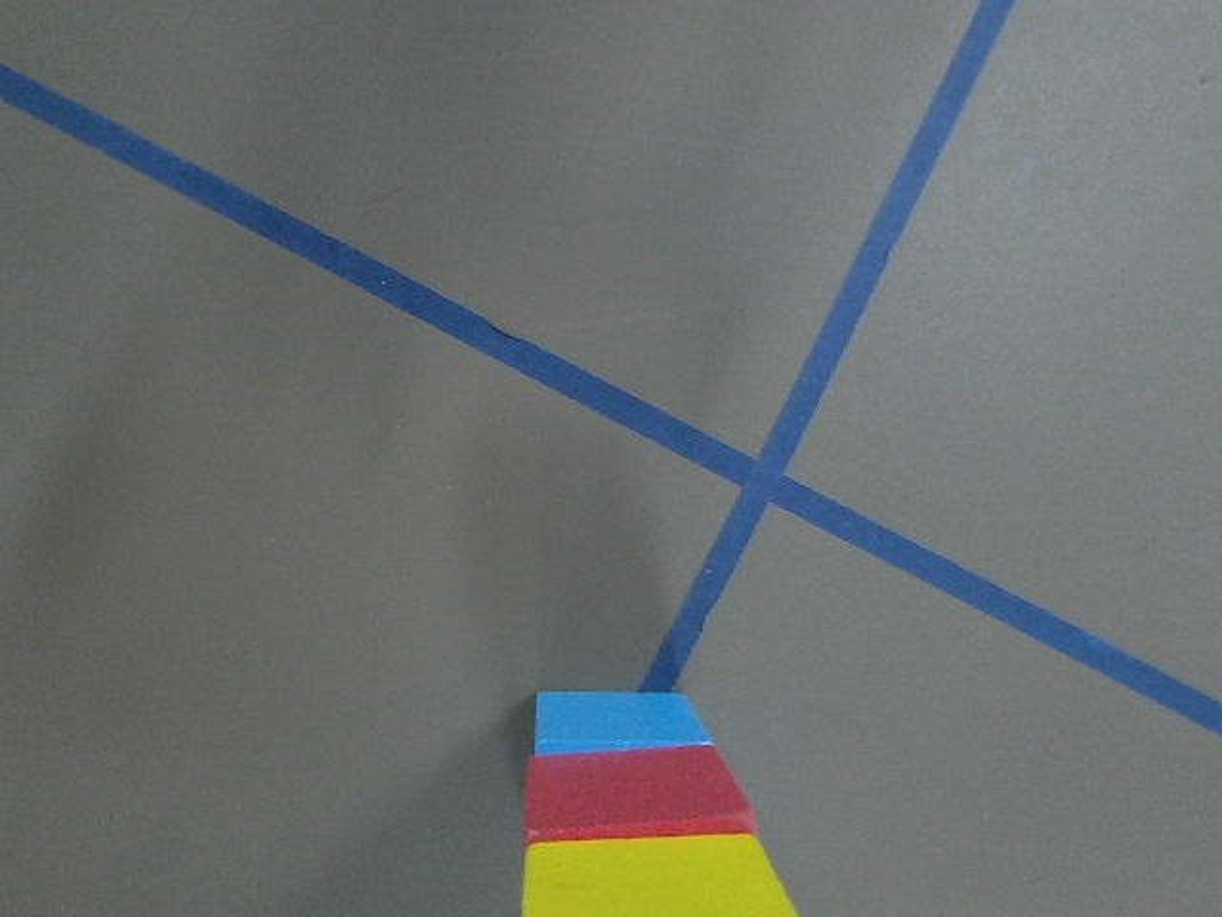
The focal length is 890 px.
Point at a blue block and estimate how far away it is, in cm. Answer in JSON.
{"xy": [562, 711], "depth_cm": 26.8}
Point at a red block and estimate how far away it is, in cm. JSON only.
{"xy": [638, 793], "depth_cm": 20.9}
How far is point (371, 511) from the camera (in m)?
0.284
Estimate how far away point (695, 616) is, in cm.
29.0
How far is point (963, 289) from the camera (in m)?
0.292
